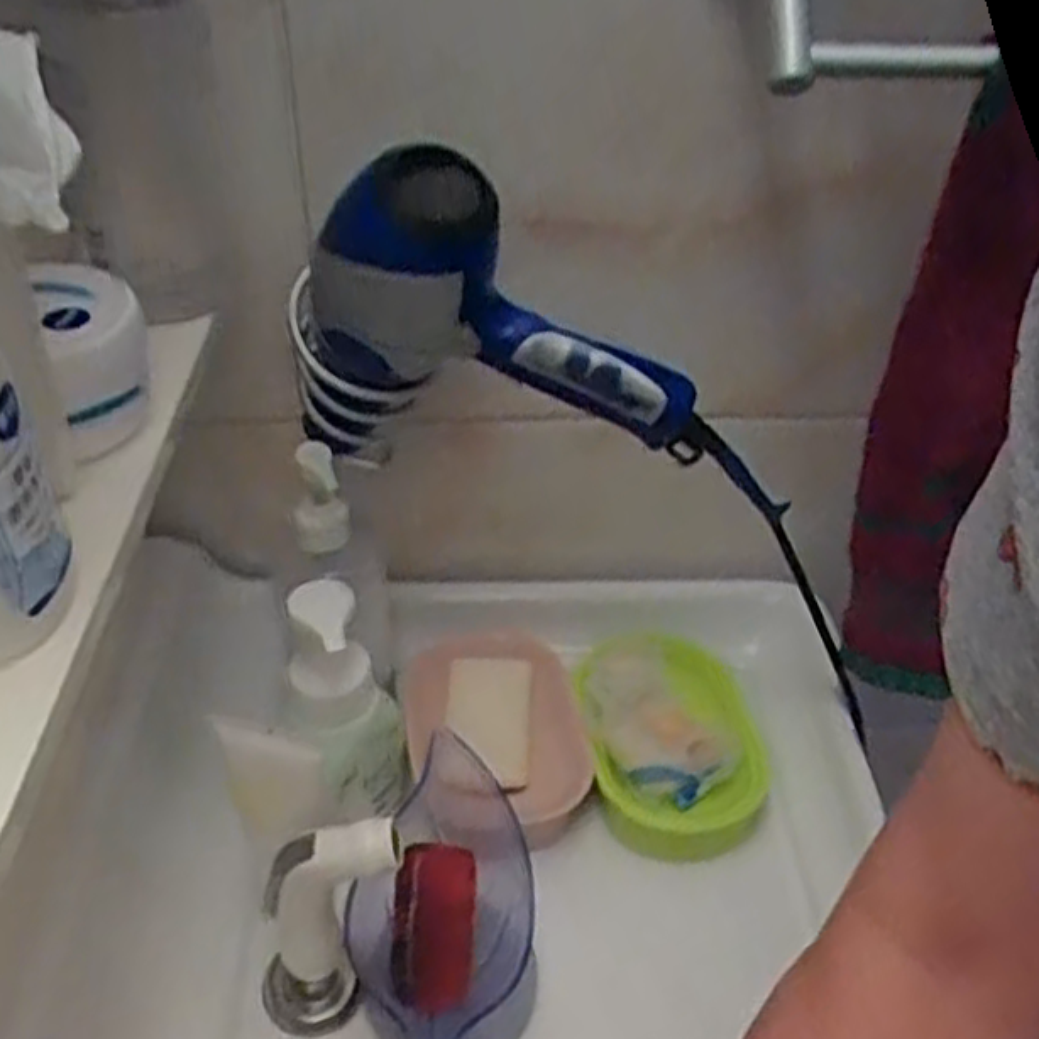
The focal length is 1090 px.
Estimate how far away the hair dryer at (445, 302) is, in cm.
57.2
